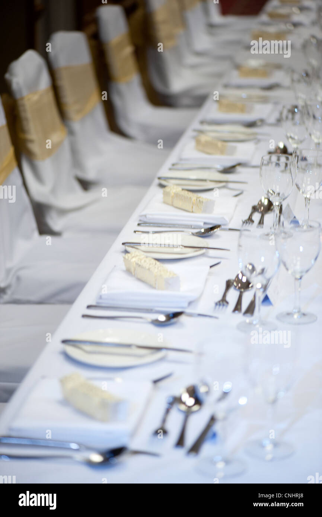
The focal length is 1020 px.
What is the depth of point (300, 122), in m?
2.596
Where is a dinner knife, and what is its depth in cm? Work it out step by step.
Position in the image: (146, 310)
Opposite edges: (86, 307), (217, 316)
Size in pixels = √((217 - 86)² + (316 - 307)²) = 131 px
Actual size ≈ 23.6 cm
Distance = focal length · actual size / size in pixels = 1020 · 23.6 / 131 = 183.8 cm
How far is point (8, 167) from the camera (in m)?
2.634
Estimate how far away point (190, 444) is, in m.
1.468
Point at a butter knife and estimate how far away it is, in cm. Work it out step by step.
Position in the image: (123, 345)
Opposite edges: (61, 340), (193, 351)
Size in pixels = √((193 - 61)² + (351 - 340)²) = 132 px
Actual size ≈ 21.8 cm
Distance = focal length · actual size / size in pixels = 1020 · 21.8 / 132 = 168.5 cm
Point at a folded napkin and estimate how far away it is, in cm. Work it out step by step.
Position in the image: (76, 421)
Opposite edges: (14, 418), (142, 411)
Size in pixels = √((142 - 14)² + (418 - 411)²) = 128 px
Actual size ≈ 18.8 cm
Distance = focal length · actual size / size in pixels = 1020 · 18.8 / 128 = 149.8 cm
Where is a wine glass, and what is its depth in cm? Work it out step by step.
Position in the image: (271, 384)
Opposite edges: (269, 461), (272, 332)
Size in pixels = √((272 - 269)² + (461 - 332)²) = 129 px
Actual size ≈ 18.9 cm
Distance = focal length · actual size / size in pixels = 1020 · 18.9 / 129 = 149.4 cm
